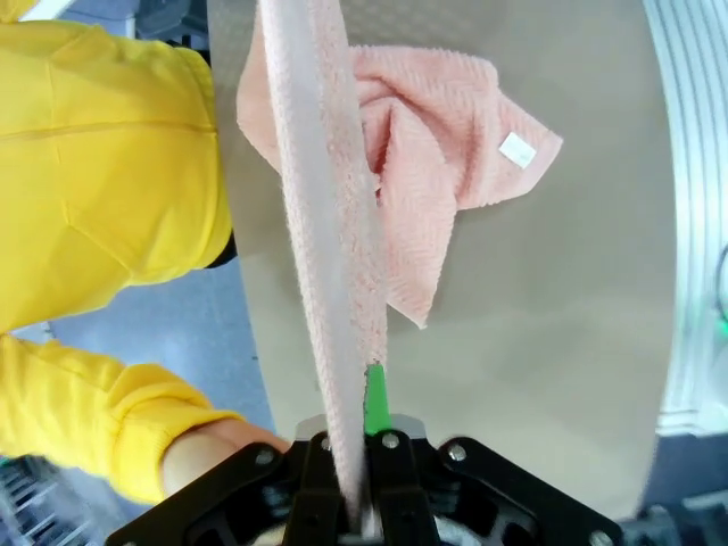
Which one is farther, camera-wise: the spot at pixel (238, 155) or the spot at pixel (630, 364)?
The spot at pixel (238, 155) is further away.
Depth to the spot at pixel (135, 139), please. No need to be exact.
The camera is 43 cm from the spot at pixel (135, 139).
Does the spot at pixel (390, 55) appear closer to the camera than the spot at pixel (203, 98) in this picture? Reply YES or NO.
YES
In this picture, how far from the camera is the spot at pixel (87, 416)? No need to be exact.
It's 28 cm away.
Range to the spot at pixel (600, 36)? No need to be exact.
Close to 37 cm.
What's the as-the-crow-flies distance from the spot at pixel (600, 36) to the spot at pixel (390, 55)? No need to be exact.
They're about 25 cm apart.
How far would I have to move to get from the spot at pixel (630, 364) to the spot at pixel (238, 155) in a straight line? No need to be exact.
About 61 cm.
